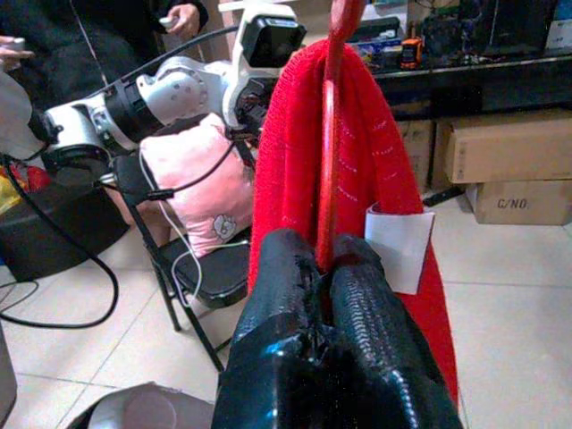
Out of the surface at [189, 216] and the surface at [101, 129], the one further from the camera is the surface at [189, 216].
The vector from the surface at [288, 177] to the surface at [189, 216] has a length of 34.2 inches.
When the surface at [106, 161] and the surface at [242, 245] are compared by distance to the camera, the closer is the surface at [106, 161].
Relative to the camera, the surface at [390, 239] sits at a depth of 5.0 inches.
